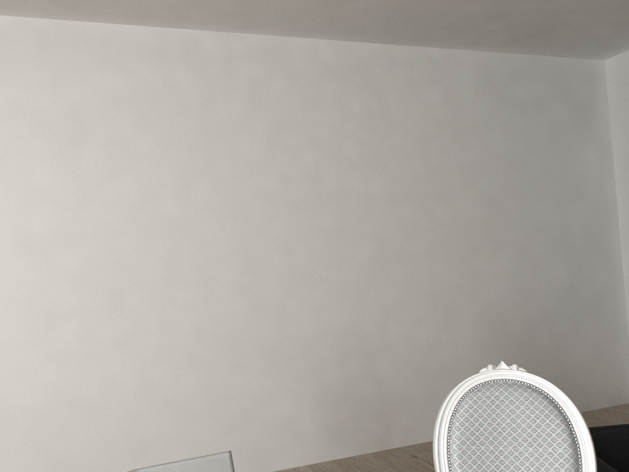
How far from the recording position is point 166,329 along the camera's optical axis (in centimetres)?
286

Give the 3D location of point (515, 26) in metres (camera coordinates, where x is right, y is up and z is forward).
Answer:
(1.16, 1.20, 3.23)

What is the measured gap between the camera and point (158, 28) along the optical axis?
2.94 meters

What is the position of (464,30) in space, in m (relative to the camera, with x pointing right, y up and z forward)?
(0.87, 1.18, 3.24)

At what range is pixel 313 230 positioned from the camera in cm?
315

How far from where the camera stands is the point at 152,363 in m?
2.82

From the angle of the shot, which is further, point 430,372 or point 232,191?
point 430,372

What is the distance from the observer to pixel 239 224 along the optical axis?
3.01 meters

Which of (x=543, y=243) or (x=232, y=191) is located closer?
(x=232, y=191)

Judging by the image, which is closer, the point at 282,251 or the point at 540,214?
the point at 282,251

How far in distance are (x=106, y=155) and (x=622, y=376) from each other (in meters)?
3.55

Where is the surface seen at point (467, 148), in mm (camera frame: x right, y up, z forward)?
(960, 547, 3514)

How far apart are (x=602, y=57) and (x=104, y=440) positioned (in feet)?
12.8

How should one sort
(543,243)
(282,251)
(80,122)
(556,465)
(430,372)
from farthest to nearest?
(543,243)
(430,372)
(282,251)
(80,122)
(556,465)

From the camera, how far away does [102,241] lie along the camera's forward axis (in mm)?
2785

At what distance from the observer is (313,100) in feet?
10.5

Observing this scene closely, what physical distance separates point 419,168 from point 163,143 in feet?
4.90

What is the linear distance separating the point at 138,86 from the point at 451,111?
186cm

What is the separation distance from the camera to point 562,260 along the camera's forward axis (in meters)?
3.70

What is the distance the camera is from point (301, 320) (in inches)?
122

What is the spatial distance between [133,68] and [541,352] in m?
2.97

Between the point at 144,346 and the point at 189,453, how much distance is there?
0.59 m

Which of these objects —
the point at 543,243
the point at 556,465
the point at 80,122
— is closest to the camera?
the point at 556,465
